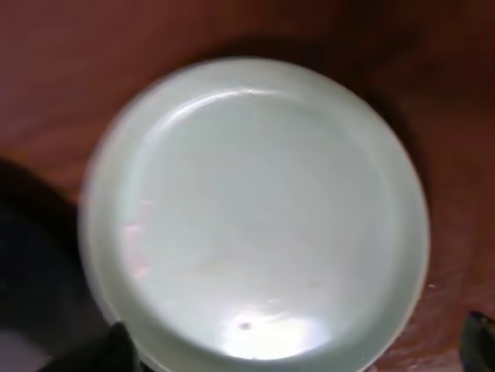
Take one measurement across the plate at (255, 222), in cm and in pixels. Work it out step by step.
Physical size ≈ 19.1 cm
Edges: (139, 96), (369, 365)
Apparent size = √((369 - 139)² + (365 - 96)²) = 354 px
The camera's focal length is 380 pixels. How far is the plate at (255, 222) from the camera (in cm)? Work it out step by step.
Depth = focal length × physical size / apparent size = 380 × 19.1 / 354 = 20.5 cm
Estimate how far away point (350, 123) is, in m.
0.199
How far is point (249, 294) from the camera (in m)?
0.230
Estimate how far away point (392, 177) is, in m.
0.202
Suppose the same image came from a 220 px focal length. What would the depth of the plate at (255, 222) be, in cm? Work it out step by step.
Depth = focal length × physical size / apparent size = 220 × 19.1 / 354 = 11.9 cm
